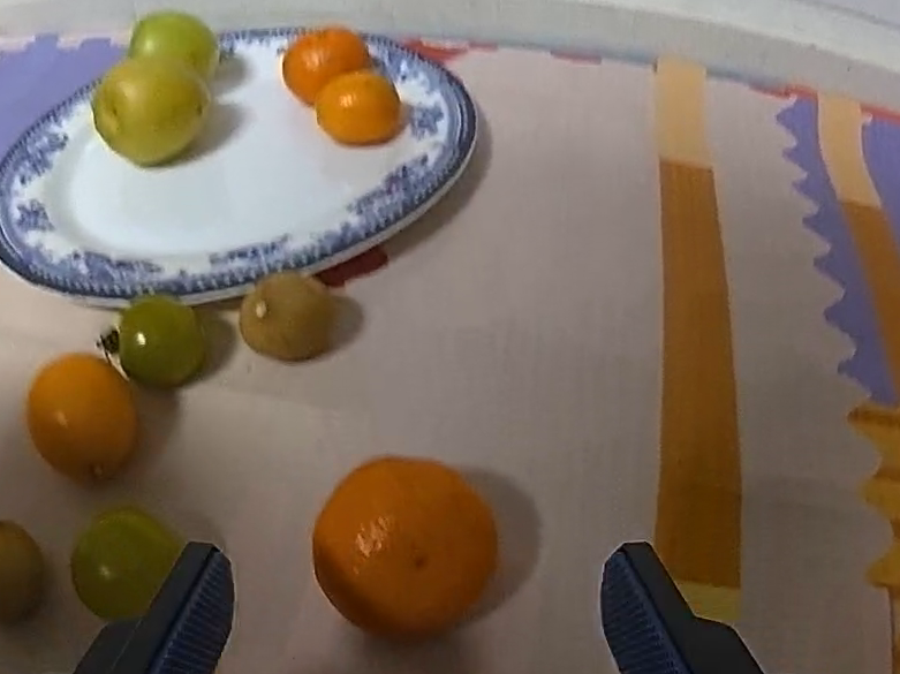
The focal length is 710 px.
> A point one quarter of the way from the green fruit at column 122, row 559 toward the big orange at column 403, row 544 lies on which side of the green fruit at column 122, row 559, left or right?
Right.
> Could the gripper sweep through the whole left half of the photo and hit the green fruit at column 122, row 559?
Yes.
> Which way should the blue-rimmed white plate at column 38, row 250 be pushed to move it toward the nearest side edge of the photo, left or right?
Left.
